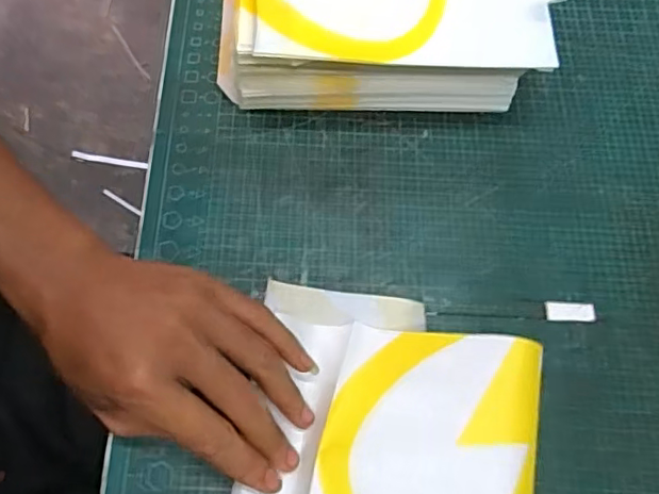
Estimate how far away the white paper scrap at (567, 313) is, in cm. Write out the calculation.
Edge pixels: (545, 311), (596, 313)
Physical span ≈ 3.0 cm
Span in pixels = √((596 − 545)² + (313 − 311)²) = 51 px
Focal length ≈ 600 px
Distance from the camera = focal length × physical span ÷ span in pixels = 600 × 3.0 ÷ 51 = 35.3 cm
